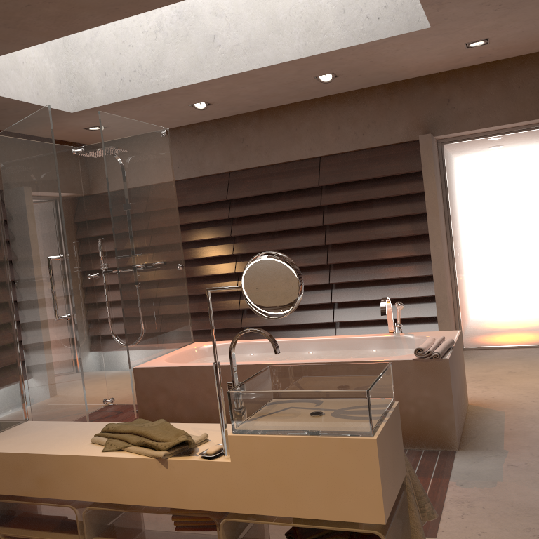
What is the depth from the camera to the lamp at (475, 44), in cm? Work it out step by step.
Opposite edges: (465, 46), (488, 40)
Physical size across the view ≈ 17.5 cm
Size in pixels = sqrt((488 - 465)^2 + (46 - 40)^2) = 24 px
Focal length ≈ 620 px
Distance = focal length * physical size / size in pixels = 620 * 17.5 / 24 = 452.1 cm
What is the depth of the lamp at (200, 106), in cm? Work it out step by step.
Opposite edges: (191, 105), (209, 105)
Physical size across the view ≈ 16.2 cm
Size in pixels = 209 - 191 = 18 px
Distance = focal length * physical size / size in pixels = 620 * 16.2 / 18 = 558.0 cm
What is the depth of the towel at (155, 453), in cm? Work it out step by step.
Opposite edges: (91, 442), (208, 439)
Physical size across the view ≈ 38.7 cm
Size in pixels = sqrt((208 - 91)^2 + (442 - 439)^2) = 117 px
Distance = focal length * physical size / size in pixels = 620 * 38.7 / 117 = 205.1 cm
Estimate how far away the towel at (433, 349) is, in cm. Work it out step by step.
Opposite edges: (414, 349), (454, 345)
Physical size across the view ≈ 22.4 cm
Size in pixels = sqrt((454 - 414)^2 + (349 - 345)^2) = 40 px
Distance = focal length * physical size / size in pixels = 620 * 22.4 / 40 = 347.2 cm
